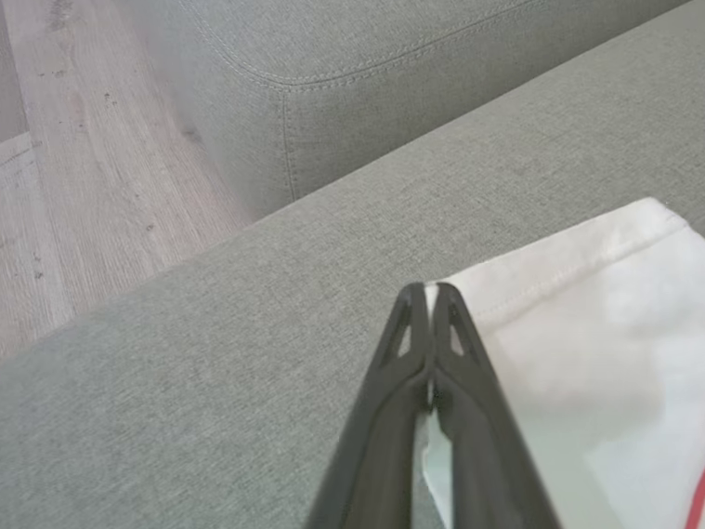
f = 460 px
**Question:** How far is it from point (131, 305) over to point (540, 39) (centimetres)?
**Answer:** Close to 35.8 centimetres.

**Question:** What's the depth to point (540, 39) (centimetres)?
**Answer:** I'd say 35.9 centimetres.

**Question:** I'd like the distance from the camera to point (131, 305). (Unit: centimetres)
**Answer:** Point (131, 305) sits about 22.4 centimetres away.

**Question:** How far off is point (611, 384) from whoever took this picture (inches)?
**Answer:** It's 5.3 inches away.

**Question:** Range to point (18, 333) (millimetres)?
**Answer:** About 651 millimetres from the camera.

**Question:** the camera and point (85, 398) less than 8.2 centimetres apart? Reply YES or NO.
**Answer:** NO

